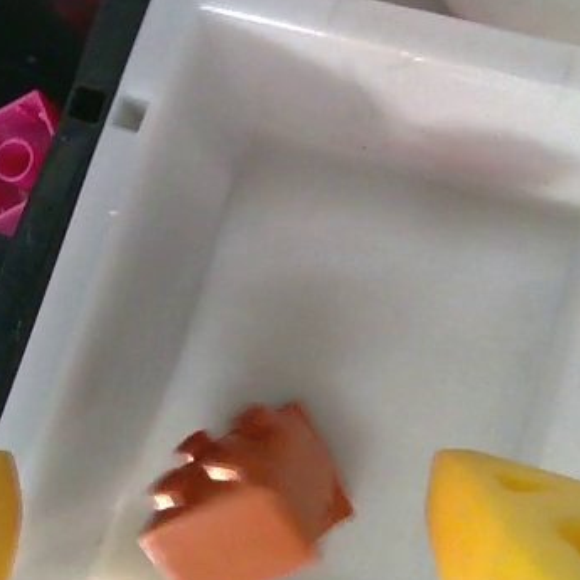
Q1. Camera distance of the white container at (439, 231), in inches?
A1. 7.5 in

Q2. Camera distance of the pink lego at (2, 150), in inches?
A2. 7.8 in

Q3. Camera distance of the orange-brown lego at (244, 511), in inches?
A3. 5.1 in

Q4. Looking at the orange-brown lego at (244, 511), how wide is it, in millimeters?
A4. 34 mm

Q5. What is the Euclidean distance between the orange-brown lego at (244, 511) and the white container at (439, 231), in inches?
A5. 4.0 in

